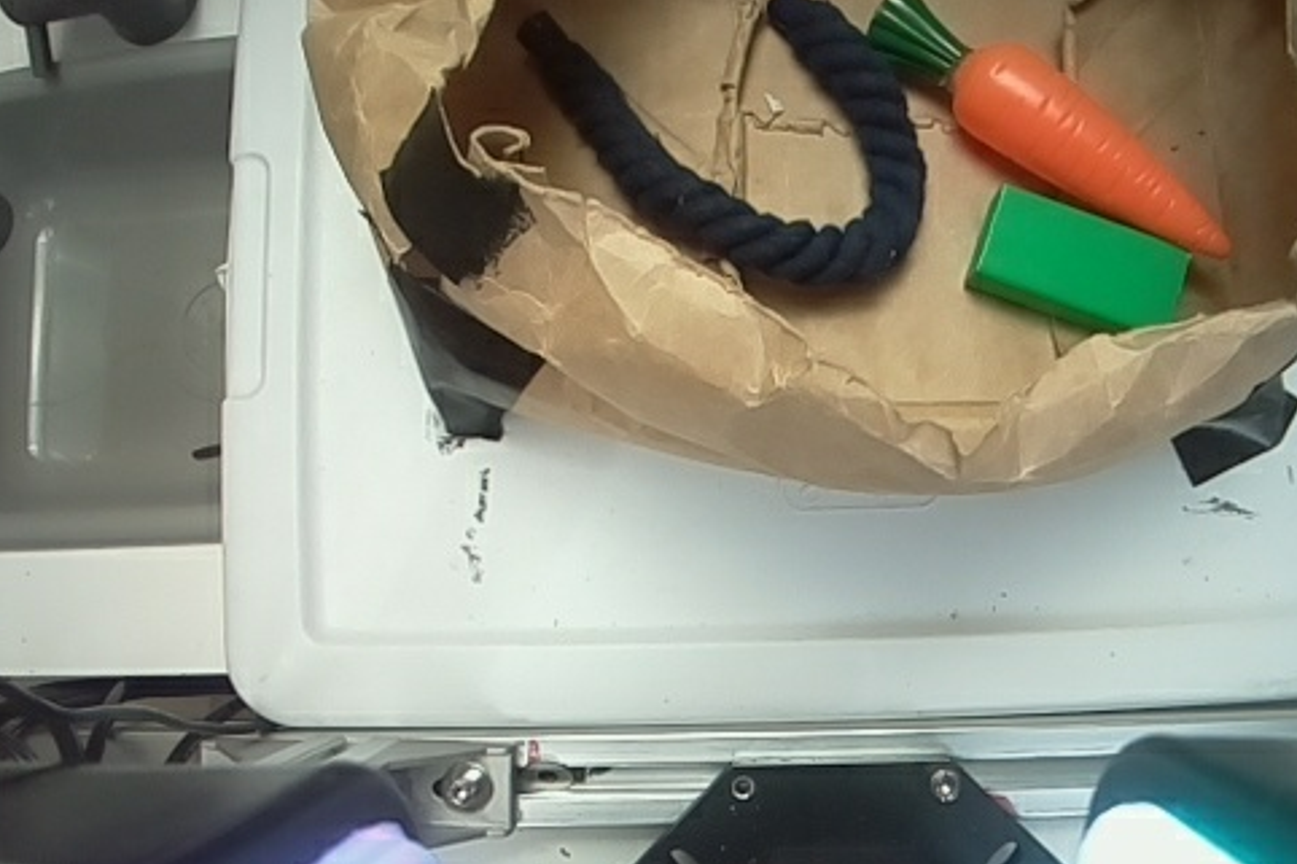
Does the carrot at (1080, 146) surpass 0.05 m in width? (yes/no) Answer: no
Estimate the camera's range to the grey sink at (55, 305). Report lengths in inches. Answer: approx. 13.7 in
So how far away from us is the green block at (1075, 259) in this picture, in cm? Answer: approx. 26.1 cm
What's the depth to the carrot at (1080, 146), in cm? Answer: approx. 25.6 cm
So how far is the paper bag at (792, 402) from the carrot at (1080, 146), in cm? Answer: approx. 16.0 cm
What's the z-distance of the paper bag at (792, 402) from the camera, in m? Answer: approx. 0.159 m
